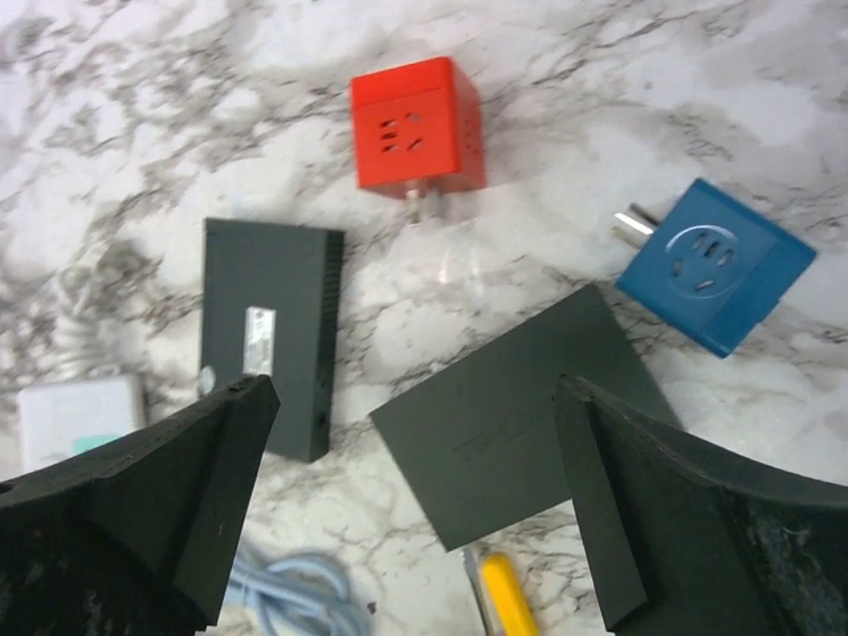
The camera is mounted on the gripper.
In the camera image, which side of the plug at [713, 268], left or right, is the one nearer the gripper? left
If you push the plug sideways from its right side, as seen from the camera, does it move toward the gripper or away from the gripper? toward the gripper
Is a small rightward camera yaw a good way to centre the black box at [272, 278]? no
